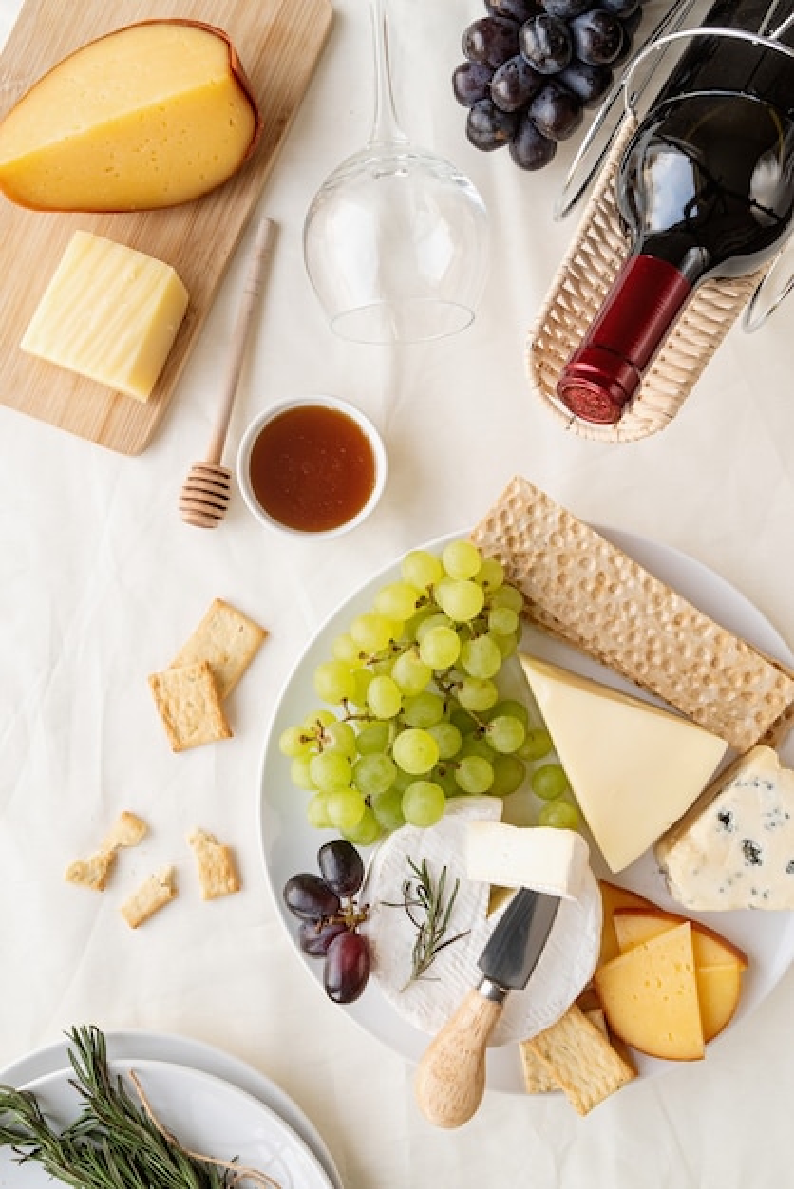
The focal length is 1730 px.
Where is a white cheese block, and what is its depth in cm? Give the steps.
Pixel: (475, 927)
Edge pixels: (371, 868), (572, 1001)
Apparent size = √((572 − 371)² + (1001 − 868)²) = 241 px
Actual size ≈ 11.4 cm
Depth = focal length × actual size / apparent size = 1730 × 11.4 / 241 = 81.8 cm
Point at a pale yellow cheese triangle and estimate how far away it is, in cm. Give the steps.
Pixel: (622, 758)
Edge pixels: (525, 654), (675, 819)
Apparent size = √((675 − 525)² + (819 − 654)²) = 223 px
Actual size ≈ 10.5 cm
Depth = focal length × actual size / apparent size = 1730 × 10.5 / 223 = 81.5 cm
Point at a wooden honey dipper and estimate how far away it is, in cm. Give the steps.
Pixel: (213, 473)
Edge pixels: (198, 527), (270, 219)
Apparent size = √((270 − 198)² + (527 − 219)²) = 316 px
Actual size ≈ 15.8 cm
Depth = focal length × actual size / apparent size = 1730 × 15.8 / 316 = 86.5 cm
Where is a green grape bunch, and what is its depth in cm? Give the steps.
Pixel: (416, 703)
Edge pixels: (344, 836), (492, 559)
Apparent size = √((492 − 344)² + (836 − 559)²) = 314 px
Actual size ≈ 14.7 cm
Depth = focal length × actual size / apparent size = 1730 × 14.7 / 314 = 81.0 cm
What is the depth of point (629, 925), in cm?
83.6
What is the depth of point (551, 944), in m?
0.82
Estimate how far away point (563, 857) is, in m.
0.78
